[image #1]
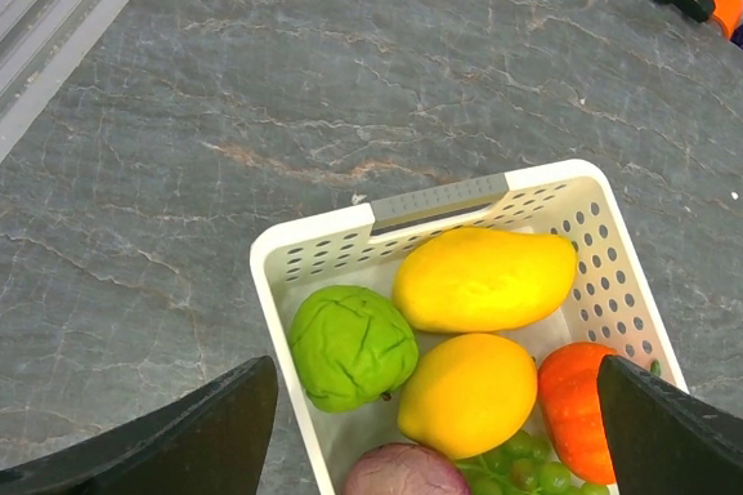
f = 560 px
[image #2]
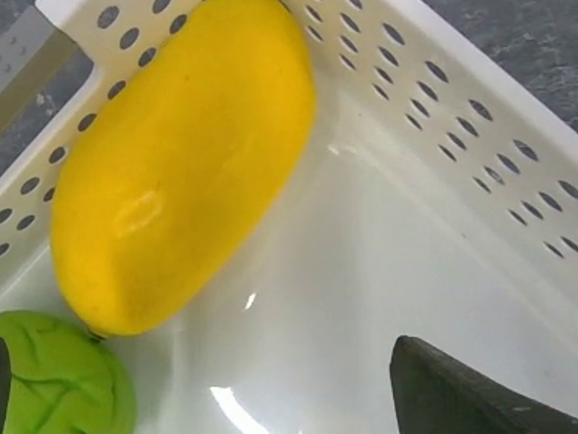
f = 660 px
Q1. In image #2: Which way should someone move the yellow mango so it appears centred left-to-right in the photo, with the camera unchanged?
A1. right

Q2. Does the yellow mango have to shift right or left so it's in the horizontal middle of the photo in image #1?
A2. left

